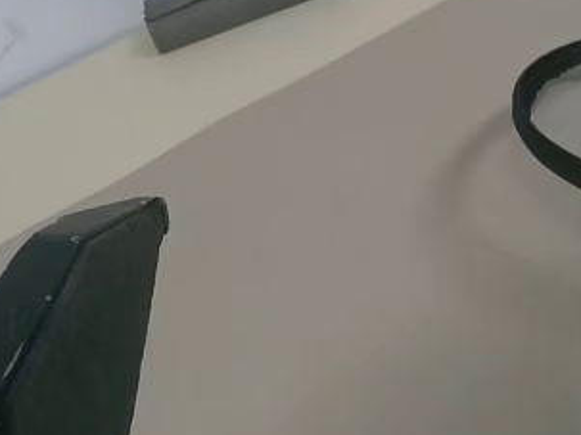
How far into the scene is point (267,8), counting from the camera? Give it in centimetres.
57.3
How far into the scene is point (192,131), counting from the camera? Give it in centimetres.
48.0
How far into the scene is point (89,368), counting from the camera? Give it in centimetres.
7.6
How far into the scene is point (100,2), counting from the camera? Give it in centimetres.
62.3
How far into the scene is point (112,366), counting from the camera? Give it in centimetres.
8.3
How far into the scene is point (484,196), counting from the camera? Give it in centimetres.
33.5
